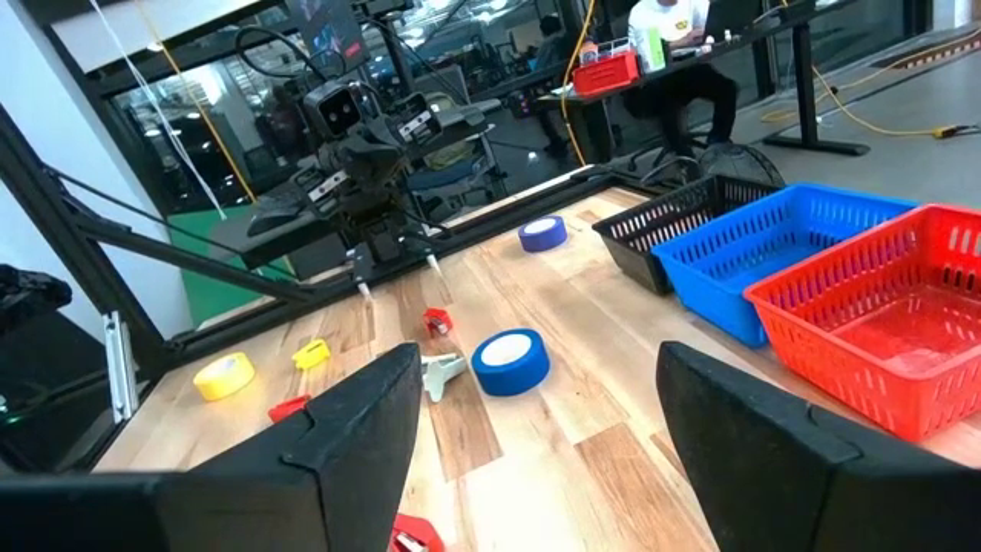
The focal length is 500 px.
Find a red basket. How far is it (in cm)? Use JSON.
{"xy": [869, 312], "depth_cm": 33.3}
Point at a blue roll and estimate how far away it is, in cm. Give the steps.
Location: (509, 361)
Endpoints: (477, 377), (544, 348)
Span in pixels = √((544 − 477)² + (377 − 348)²) = 73 px
Real span ≈ 5.9 cm
Distance from the camera = focal length × real span / span in pixels = 500 × 5.9 / 73 = 40.4 cm
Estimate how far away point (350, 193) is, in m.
0.56
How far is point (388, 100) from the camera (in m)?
0.60
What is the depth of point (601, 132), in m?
2.94
